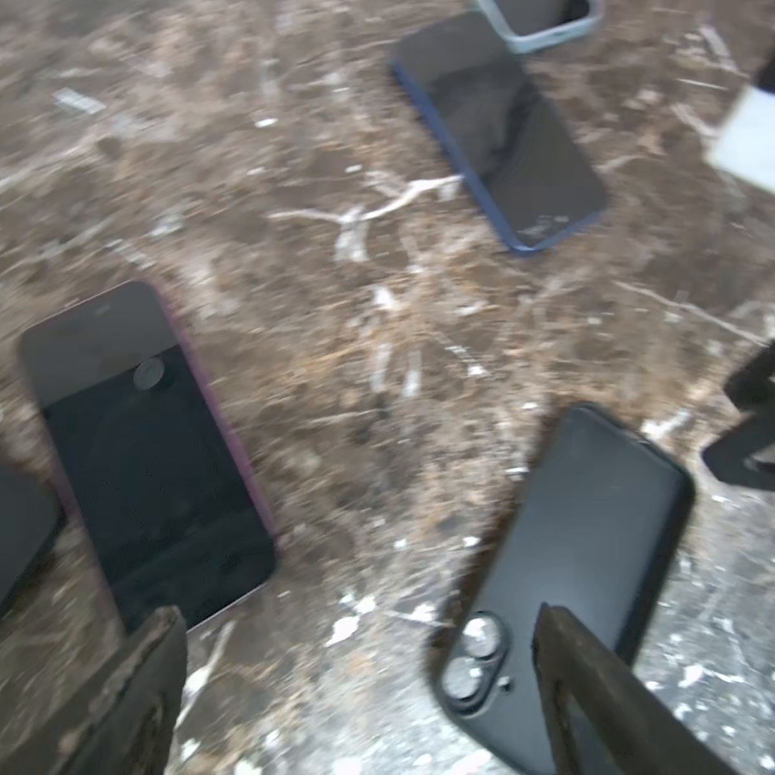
Would the blue-edged phone near (537, 186) have a bigger row number than the maroon-edged phone near (162, 491) in an image array where row 0 is the top?
Answer: no
If objects are stored in an array ordered by image column, with index 0 at the left, which gets the last index: the maroon-edged phone near (162, 491) or the blue-edged phone near (537, 186)?
Answer: the blue-edged phone
Does moving the maroon-edged phone near (162, 491) a short way to the left in the image take it farther from the blue-edged phone near (537, 186)?
Answer: yes
